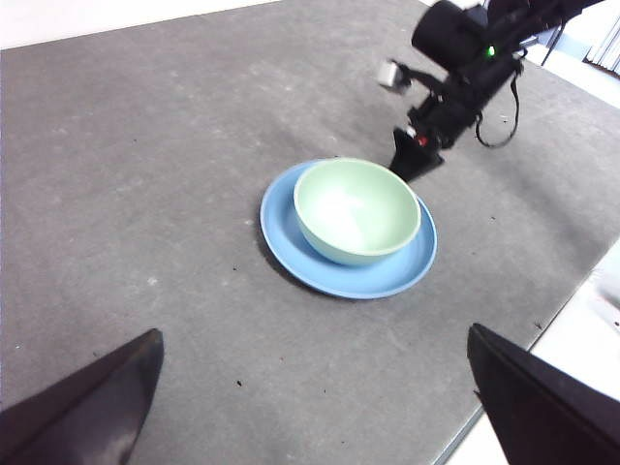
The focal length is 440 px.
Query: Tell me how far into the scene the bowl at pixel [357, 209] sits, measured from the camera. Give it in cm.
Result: 53.2 centimeters.
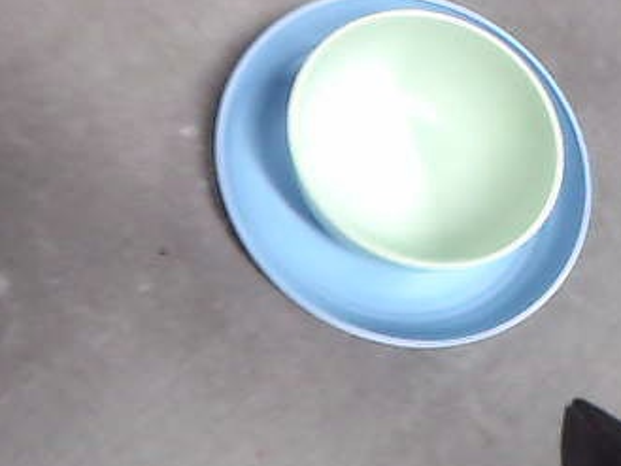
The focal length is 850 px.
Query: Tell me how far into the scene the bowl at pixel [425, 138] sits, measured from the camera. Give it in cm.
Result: 47.7 centimeters.
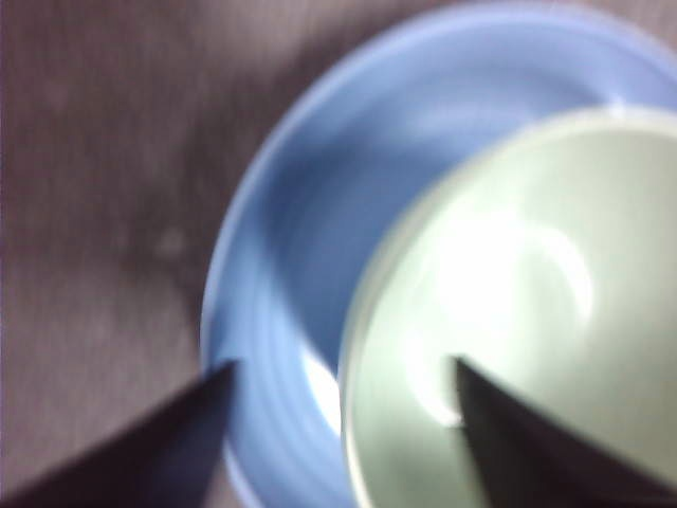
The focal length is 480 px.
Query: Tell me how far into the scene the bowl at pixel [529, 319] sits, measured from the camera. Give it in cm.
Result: 17.9 centimeters.
